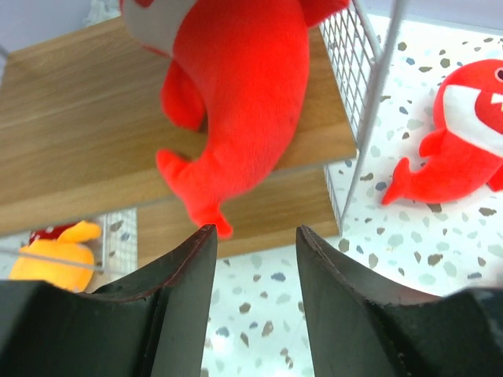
### How far away is the toy located at (x=464, y=149) from the hand's fingertips (meters)? A rough figure will do. Tell me briefly.
It measures 0.33 m.

